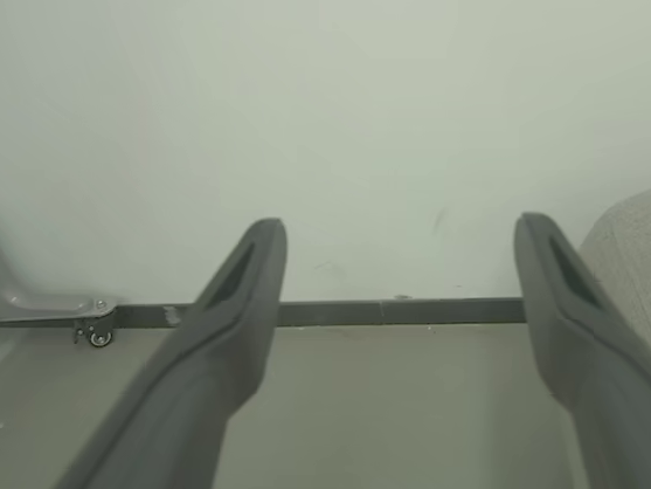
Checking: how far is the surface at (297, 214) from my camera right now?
0.879 metres.
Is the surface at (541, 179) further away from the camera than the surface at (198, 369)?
Yes.
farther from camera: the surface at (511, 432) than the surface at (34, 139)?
No.
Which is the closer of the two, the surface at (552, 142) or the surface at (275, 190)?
The surface at (552, 142).
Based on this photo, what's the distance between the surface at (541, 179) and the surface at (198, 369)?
0.757 metres.
